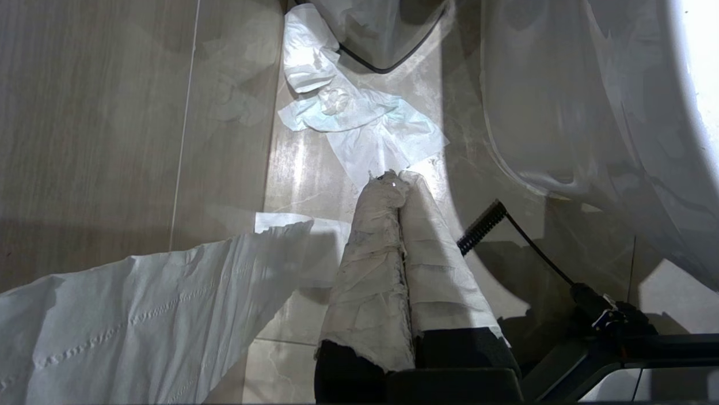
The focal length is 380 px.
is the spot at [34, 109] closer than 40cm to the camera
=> yes
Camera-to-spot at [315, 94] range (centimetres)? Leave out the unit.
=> 58.3
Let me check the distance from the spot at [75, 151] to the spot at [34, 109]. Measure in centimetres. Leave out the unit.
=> 3.3
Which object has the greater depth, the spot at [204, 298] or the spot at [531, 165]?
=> spot at [531, 165]
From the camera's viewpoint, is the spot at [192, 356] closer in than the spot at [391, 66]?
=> yes
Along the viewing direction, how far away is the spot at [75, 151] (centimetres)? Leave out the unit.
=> 21.1
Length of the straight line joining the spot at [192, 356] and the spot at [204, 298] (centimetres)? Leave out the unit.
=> 2.9
